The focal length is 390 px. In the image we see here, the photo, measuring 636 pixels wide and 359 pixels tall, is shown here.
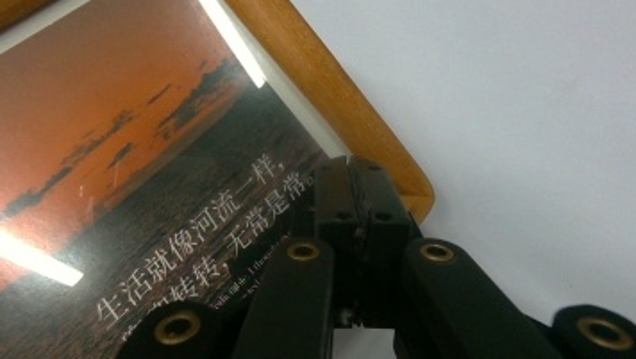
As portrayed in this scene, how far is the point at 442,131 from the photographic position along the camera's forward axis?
15.3cm

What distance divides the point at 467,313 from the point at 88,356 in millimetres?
96

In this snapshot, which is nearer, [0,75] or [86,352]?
[86,352]

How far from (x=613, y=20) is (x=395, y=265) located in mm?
179

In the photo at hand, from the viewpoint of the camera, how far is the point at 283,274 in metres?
0.07

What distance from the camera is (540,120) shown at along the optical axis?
6.02 inches

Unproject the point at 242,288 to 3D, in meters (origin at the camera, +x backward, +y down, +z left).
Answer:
(-0.109, 0.031, 0.021)

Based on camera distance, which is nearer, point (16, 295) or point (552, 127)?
point (16, 295)

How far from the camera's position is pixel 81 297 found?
0.11 meters

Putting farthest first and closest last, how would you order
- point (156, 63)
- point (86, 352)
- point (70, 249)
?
point (156, 63), point (70, 249), point (86, 352)

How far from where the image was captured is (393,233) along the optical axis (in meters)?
0.08

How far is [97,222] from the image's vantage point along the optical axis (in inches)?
4.90

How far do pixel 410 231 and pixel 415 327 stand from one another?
1.9cm

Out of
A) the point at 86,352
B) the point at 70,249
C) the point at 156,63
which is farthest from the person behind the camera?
the point at 156,63

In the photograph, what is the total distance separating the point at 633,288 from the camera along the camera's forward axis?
121 millimetres

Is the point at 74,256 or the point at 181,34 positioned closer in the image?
the point at 74,256

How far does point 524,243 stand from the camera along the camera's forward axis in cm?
13.0

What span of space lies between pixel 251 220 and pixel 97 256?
5.0cm

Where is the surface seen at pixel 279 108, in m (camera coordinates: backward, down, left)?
(-0.151, -0.028, 0.015)

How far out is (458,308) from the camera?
58 mm

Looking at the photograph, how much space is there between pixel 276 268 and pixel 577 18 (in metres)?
0.19

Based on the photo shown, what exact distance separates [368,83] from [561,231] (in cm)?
9.1

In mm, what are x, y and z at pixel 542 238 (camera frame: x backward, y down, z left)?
(-130, 20, -74)
